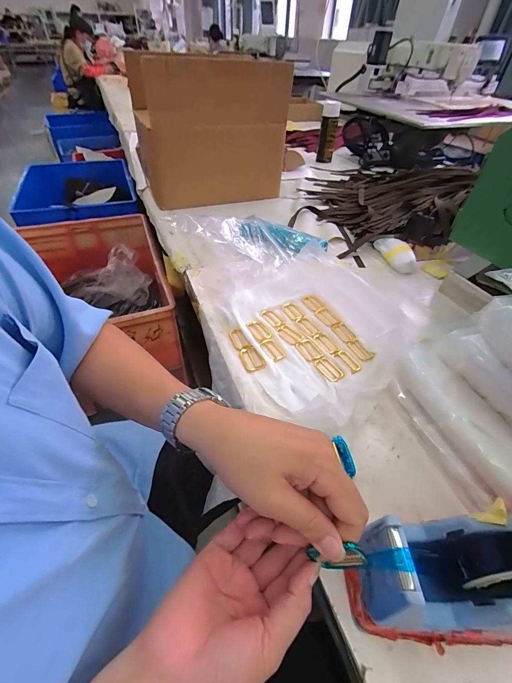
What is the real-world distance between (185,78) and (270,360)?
28.16 inches

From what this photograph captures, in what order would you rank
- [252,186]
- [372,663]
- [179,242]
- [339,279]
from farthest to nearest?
[252,186] → [179,242] → [339,279] → [372,663]

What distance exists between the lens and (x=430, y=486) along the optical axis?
1.165ft

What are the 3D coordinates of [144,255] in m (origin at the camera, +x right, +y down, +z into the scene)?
(-0.602, -0.464, 1.683)

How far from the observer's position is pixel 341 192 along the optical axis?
1056 mm

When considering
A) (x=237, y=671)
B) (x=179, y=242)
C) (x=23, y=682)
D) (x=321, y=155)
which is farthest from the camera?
(x=321, y=155)

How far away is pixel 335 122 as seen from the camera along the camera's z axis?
1.18 metres

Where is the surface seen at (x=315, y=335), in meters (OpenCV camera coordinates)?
(0.100, -0.010, 0.525)

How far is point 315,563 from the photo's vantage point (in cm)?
25.0

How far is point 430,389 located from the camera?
382mm

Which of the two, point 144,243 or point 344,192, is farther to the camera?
point 144,243

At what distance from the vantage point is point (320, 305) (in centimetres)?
58.4

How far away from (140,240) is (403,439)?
1.65 meters

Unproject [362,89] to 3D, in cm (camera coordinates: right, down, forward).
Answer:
(65.2, -153.9, 193.7)

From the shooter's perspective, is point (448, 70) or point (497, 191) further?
point (448, 70)

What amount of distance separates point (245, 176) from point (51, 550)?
104.8 cm

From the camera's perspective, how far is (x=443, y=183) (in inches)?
35.33

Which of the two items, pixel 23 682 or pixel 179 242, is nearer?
pixel 23 682

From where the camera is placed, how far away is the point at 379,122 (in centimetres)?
138.7

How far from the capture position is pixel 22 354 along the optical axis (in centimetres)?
22.2

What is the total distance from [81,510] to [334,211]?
91.2 centimetres

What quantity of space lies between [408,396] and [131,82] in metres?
0.97

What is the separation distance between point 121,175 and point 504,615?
2800 millimetres
